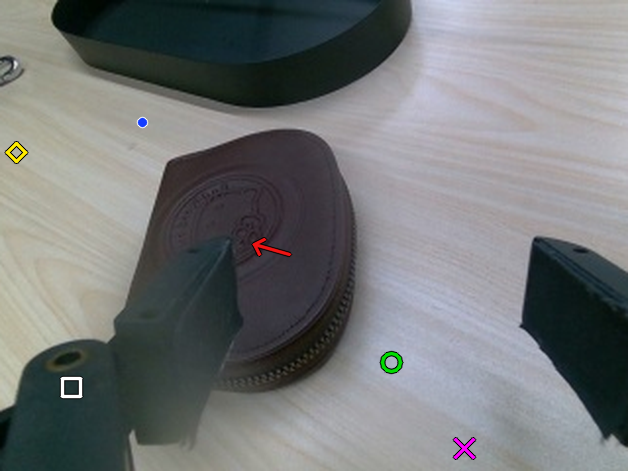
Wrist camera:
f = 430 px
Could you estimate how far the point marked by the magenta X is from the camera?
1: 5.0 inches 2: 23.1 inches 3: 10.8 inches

1

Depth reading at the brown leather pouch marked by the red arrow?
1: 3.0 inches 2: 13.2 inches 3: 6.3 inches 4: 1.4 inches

3

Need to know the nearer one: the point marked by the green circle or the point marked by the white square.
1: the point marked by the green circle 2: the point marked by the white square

2

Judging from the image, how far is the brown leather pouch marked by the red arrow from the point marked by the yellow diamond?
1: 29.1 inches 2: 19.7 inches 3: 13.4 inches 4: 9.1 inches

4

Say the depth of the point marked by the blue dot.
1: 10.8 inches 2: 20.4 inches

1

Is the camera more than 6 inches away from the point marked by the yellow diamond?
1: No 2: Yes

2

